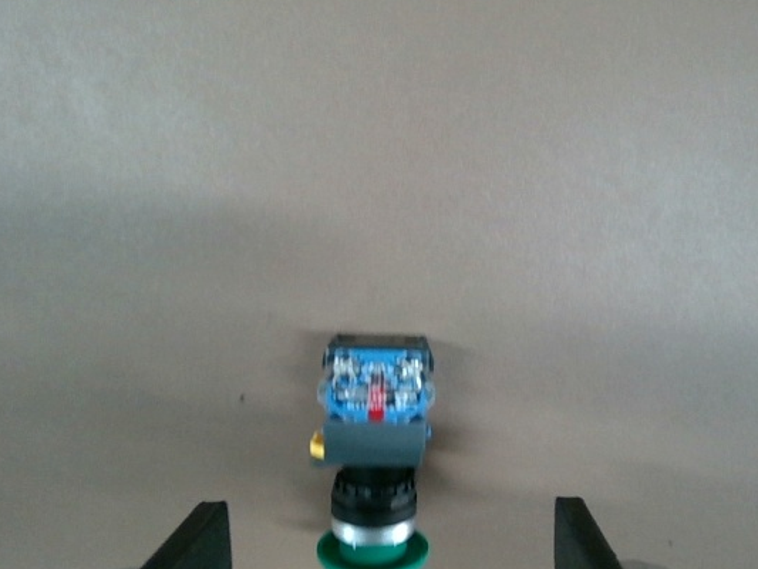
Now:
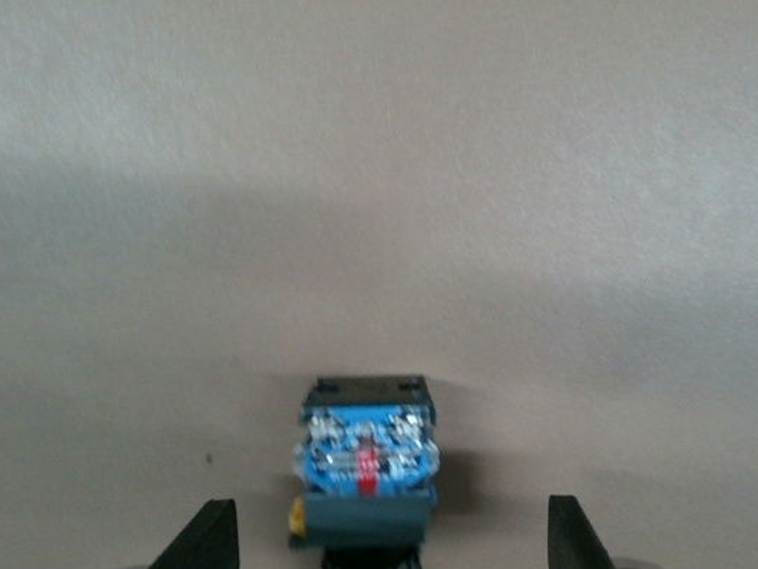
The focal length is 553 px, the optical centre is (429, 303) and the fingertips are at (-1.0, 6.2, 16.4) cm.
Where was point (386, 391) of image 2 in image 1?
[394, 341]
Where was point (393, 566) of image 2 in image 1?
[394, 485]
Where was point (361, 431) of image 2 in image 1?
[374, 369]
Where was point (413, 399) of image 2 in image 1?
[416, 346]
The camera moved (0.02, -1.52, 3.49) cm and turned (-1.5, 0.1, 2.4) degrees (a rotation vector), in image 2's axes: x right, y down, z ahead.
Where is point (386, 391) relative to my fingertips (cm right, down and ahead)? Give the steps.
Match in image 1: (394, 341)
Lens distortion: small
Corrected for the turn = (394, 341) rotated by (1.5, -0.1, -2.4) degrees = (394, 328)
Parallax in y = 328 - 391 = -63 px
Pixels from centre = 328 - 303 = 25 px
Depth = (focal length * move down - pixels from centre * move ahead) / parallax = (553 * (-1.52) - 25 * 3.49) / (-63) = (-840.56 - 87.25) / (-63) = -927.81 / (-63) = 14.7 cm
Right of the camera = (x - centre x) * depth / focal length = (386 - 429) * 14.7 / 553 = -1.1 cm
Down from the camera = (y - centre y) * depth / focal length = (391 - 303) * 14.7 / 553 = 2.3 cm
From the fingertips = (right, down, depth) - fingertips = (-1.1, 2.3, 14.7) - (-1.0, 6.2, 16.4) = (-0.1, -3.9, -1.7) cm
Is that point where the fingertips would close? no
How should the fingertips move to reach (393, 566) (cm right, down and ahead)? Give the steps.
Match in image 1: (394, 485)
Lens distortion: small
Corrected for the turn = (394, 485) rotated by (1.5, -0.1, -2.4) degrees = (401, 470)
Parallax in y = 470 - 566 = -96 px
Pixels from centre = 470 - 303 = 167 px
Depth = (focal length * move down - pixels from centre * move ahead) / parallax = (553 * (-1.52) - 167 * 3.49) / (-96) = (-840.56 - 582.83) / (-96) = -1423.39 / (-96) = 14.8 cm
Right of the camera = (x - centre x) * depth / focal length = (393 - 429) * 14.8 / 553 = -1.0 cm
Down from the camera = (y - centre y) * depth / focal length = (566 - 303) * 14.8 / 553 = 7.0 cm
From the fingertips = (right, down, depth) - fingertips = (-1.0, 7.0, 14.8) - (-1.0, 6.2, 16.4) = (0.0, 0.8, -1.6) cm
Is that point where the fingertips would close? yes
